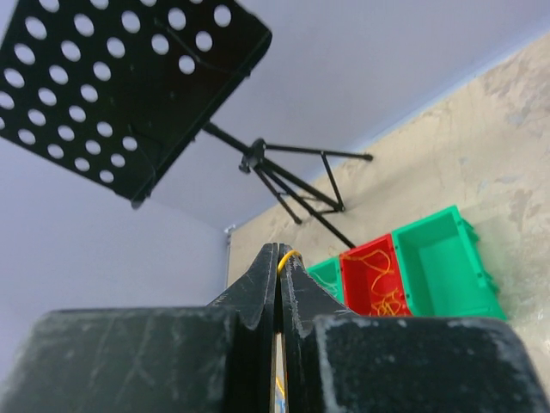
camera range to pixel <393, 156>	79.0 centimetres
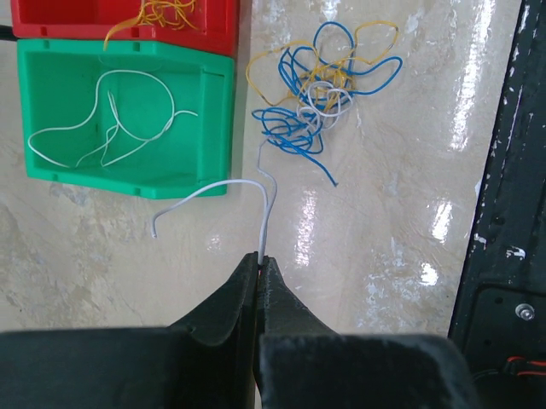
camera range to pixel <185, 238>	36.4 centimetres
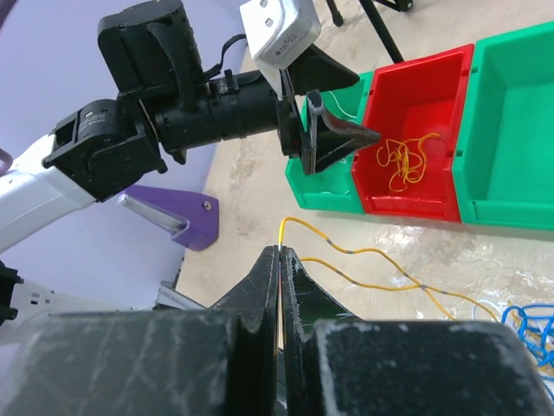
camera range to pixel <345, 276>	47.0 centimetres
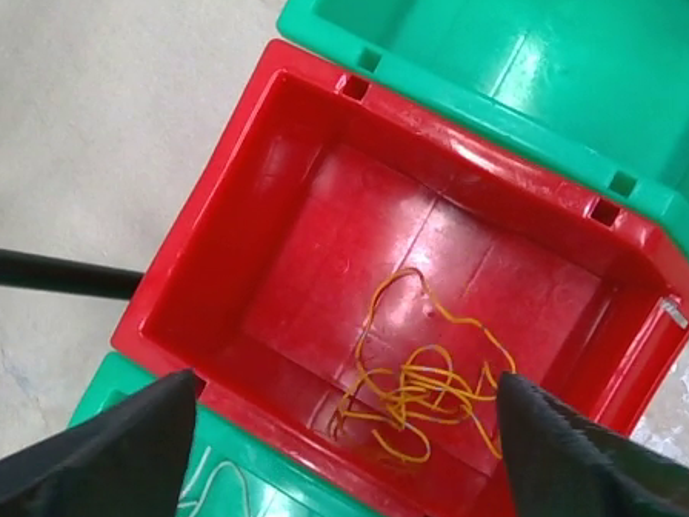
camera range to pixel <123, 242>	29.7 centimetres
